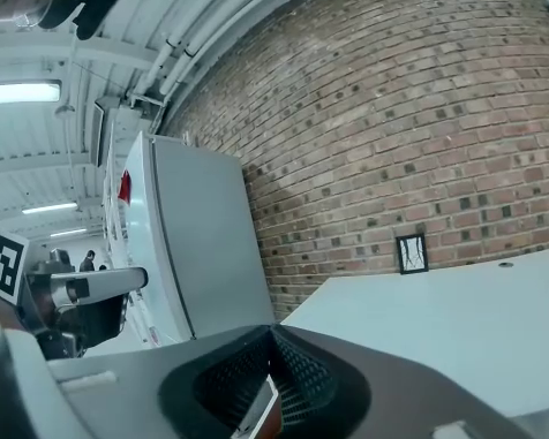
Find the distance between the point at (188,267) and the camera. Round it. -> 62 centimetres.
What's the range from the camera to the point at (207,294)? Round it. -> Estimated at 65 centimetres.
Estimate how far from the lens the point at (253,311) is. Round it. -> Approximately 82 centimetres.
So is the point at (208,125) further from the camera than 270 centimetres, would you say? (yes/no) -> No
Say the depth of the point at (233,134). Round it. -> That's 111 centimetres.
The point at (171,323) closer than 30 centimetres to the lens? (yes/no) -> No
